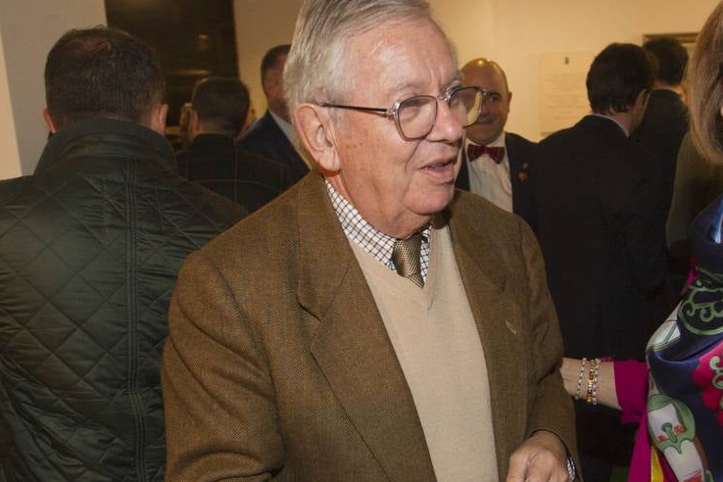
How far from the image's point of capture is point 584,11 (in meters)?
8.04

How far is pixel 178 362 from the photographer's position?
3.88 feet

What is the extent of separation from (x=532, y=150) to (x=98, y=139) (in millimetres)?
2278

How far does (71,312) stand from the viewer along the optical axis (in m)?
1.61

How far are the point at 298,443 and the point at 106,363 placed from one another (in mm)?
646

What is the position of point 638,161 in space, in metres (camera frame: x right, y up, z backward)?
(1.17, 0.34, -3.11)

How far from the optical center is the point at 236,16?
27.6ft

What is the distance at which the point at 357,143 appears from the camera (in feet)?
3.95

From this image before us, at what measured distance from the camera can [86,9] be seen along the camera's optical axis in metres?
2.82

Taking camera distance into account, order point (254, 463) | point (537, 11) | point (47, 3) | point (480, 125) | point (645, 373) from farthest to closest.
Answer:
point (537, 11)
point (480, 125)
point (47, 3)
point (645, 373)
point (254, 463)

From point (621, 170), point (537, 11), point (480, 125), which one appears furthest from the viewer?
point (537, 11)

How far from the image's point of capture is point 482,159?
382 centimetres

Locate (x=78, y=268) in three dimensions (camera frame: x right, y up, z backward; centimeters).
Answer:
(-58, -6, -162)

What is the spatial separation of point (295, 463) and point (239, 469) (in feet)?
0.38

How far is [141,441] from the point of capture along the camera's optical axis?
5.47ft

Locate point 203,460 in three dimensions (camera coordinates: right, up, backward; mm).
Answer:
(-234, -329, -1111)

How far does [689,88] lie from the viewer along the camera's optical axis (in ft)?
4.73

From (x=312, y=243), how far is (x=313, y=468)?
359 mm

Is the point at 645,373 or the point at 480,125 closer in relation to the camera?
the point at 645,373

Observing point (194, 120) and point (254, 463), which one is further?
point (194, 120)

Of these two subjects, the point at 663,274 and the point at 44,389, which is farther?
the point at 663,274

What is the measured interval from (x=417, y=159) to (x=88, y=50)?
0.96 m

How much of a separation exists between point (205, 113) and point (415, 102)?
212cm
